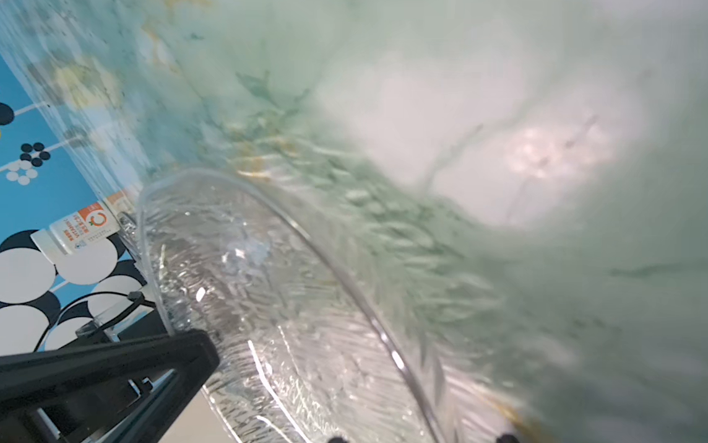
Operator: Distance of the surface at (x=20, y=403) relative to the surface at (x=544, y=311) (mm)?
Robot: 164
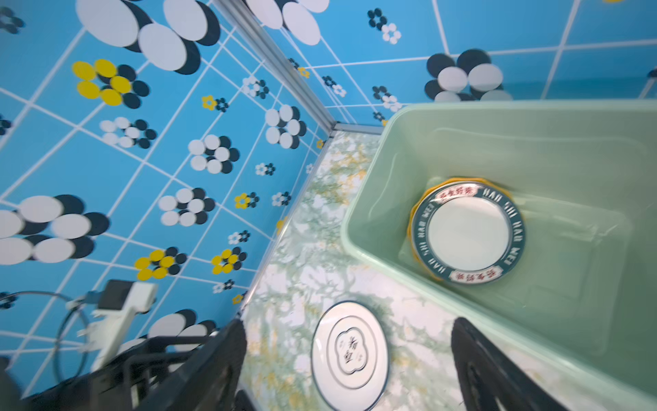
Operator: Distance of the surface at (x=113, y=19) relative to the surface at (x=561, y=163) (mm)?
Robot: 769
